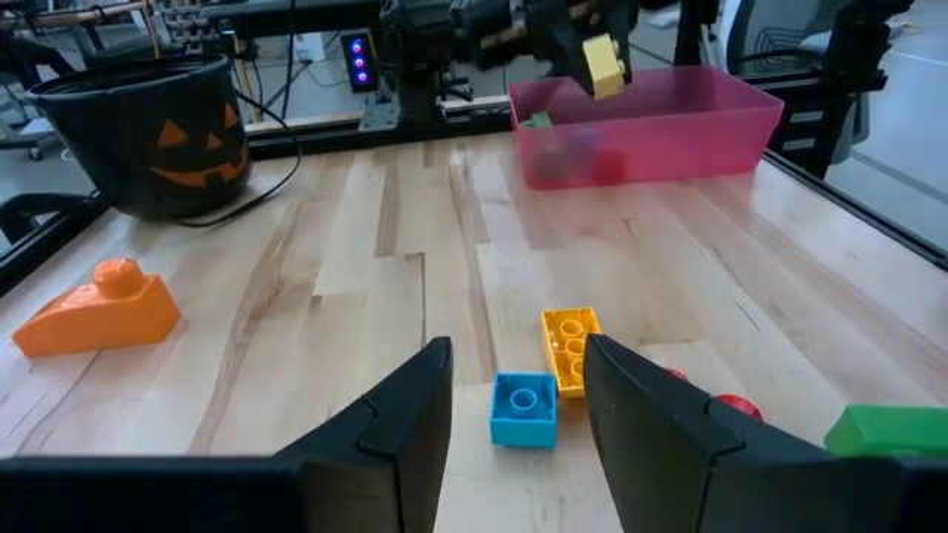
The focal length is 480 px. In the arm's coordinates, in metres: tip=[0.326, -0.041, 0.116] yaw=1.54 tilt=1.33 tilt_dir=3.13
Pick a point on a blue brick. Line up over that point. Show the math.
Blue brick: at (522, 410)
Where the gripper would land: below the picture
Error right in the picture ≈ 0.002 m
Error up in the picture ≈ 0.076 m
Picture right, in the arm's axes = (cos(yaw), sin(yaw)) = (cos(1.54), sin(1.54)) = (0.031, 1.000)
Picture up, in the arm's axes = (-sin(yaw), cos(yaw)) = (-1.000, 0.031)
Move = error right × picture right + error up × picture up = 0.002 × (0.031, 1.000) + 0.076 × (-1.000, 0.031) = (-0.076, 0.004) m
Goal = tip + move = (0.326, -0.041) + (-0.076, 0.004) = (0.250, -0.037) m
Distance to move = √((-0.076)² + 0.004²) = 0.076 m
Lined up to begin with (within 0.02 m)? 0.076 ≥ 0.02, so no
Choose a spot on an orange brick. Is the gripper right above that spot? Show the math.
Orange brick: at (571, 344)
Where the gripper would land: below the picture
Error right in the picture ≈ 0.032 m
Error up in the picture ≈ 0.122 m
Picture right, in the arm's axes = (cos(yaw), sin(yaw)) = (cos(1.54), sin(1.54)) = (0.031, 1.000)
Picture up, in the arm's axes = (-sin(yaw), cos(yaw)) = (-1.000, 0.031)
Move = error right × picture right + error up × picture up = 0.032 × (0.031, 1.000) + 0.122 × (-1.000, 0.031) = (-0.121, 0.036) m
Goal = tip + move = (0.326, -0.041) + (-0.121, 0.036) = (0.205, -0.005) m
Distance to move = √((-0.121)² + 0.036²) = 0.126 m
Lined up (within 0.02 m)? 0.126 ≥ 0.02, so no
